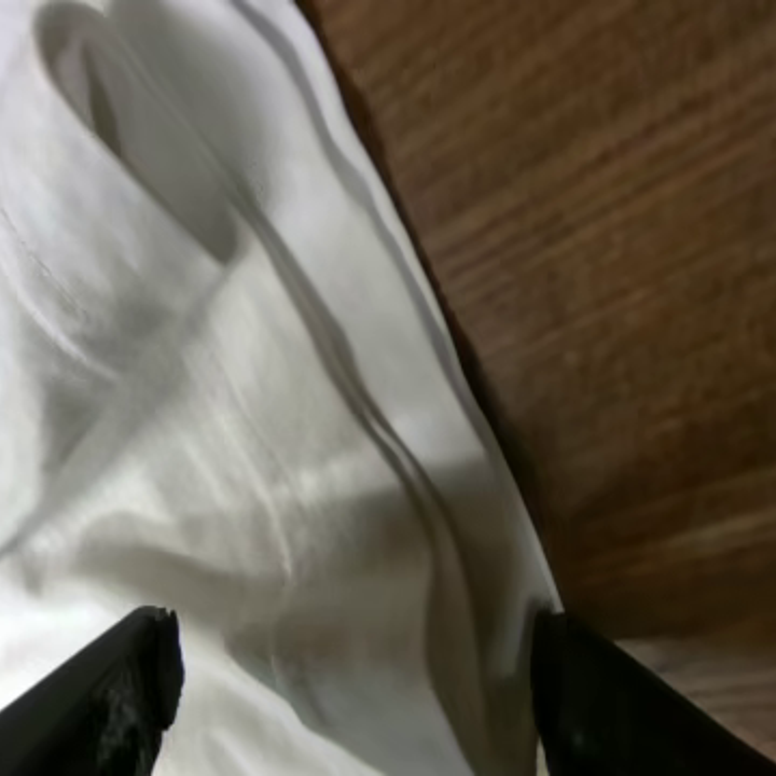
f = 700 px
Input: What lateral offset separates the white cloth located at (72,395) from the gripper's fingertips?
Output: 5.0 centimetres left.
